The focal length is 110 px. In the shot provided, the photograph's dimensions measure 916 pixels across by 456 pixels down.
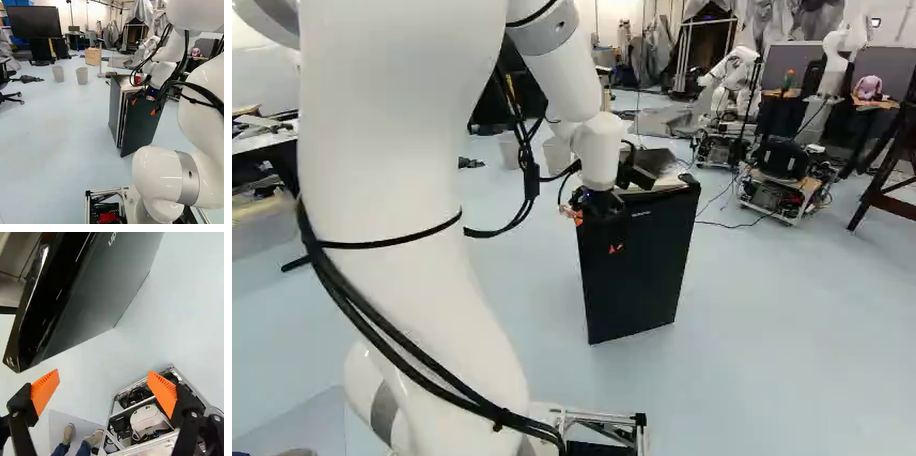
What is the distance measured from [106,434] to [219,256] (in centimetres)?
125.4

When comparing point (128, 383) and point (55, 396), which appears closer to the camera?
point (128, 383)

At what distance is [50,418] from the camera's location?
1.236 meters

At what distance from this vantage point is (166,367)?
84.3 cm

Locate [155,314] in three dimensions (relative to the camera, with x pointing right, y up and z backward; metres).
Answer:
(0.310, 0.210, -0.841)

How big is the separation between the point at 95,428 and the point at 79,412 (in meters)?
0.240

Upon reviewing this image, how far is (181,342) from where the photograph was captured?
0.846 meters

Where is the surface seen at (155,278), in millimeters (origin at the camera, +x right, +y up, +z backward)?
(294, 446, -797)

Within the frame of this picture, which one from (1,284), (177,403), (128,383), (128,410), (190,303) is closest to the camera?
(177,403)

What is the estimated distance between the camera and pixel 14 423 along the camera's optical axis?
0.280ft

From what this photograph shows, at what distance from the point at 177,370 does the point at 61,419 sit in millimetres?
1304

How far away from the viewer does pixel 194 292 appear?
2.545 feet

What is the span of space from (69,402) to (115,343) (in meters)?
0.822

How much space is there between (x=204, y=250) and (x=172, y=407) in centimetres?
101.4

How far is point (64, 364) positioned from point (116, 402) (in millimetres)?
605

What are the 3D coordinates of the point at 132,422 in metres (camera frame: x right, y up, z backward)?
(0.102, -0.399, -0.552)

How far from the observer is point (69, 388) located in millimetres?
1100

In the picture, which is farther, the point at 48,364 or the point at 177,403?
the point at 48,364

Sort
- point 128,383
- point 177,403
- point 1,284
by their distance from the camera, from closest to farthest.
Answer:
point 177,403, point 1,284, point 128,383

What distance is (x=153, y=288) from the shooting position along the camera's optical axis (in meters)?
0.810

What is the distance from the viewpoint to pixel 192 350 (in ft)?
2.769

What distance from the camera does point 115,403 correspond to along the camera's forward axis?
3.222 feet

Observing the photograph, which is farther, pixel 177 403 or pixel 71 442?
pixel 71 442
